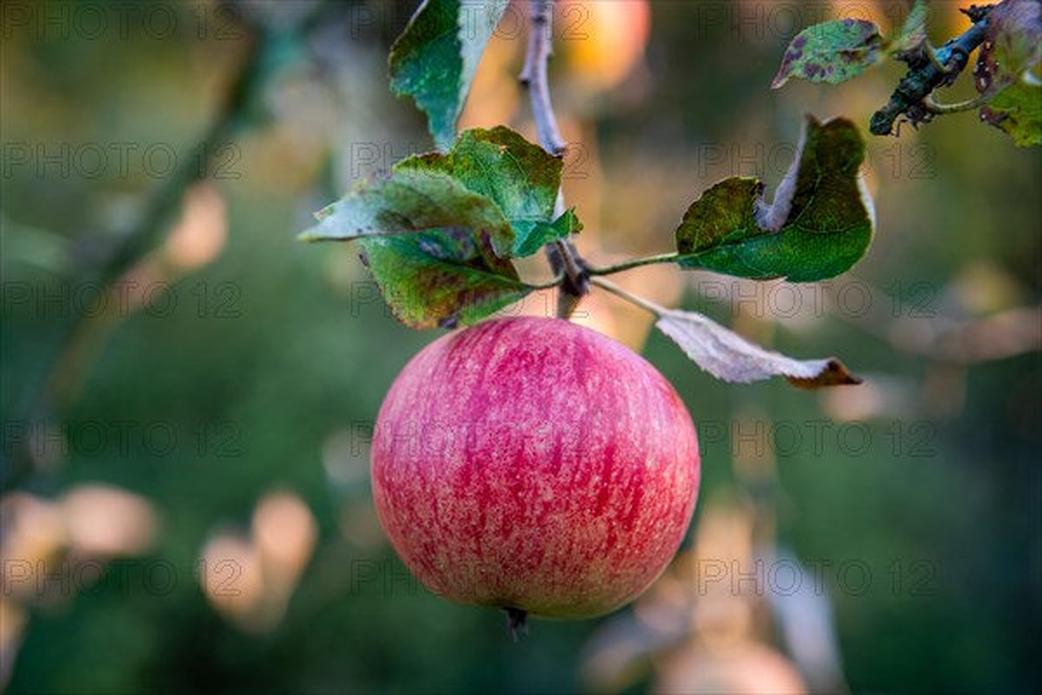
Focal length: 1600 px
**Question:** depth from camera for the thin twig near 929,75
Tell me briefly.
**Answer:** Around 33.7 cm.

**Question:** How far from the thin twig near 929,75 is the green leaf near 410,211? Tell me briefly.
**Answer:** Around 11.4 cm, point to point.

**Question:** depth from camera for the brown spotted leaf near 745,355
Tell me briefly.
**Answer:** Depth: 36.6 cm.

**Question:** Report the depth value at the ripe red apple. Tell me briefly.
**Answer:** Approximately 35.6 cm.

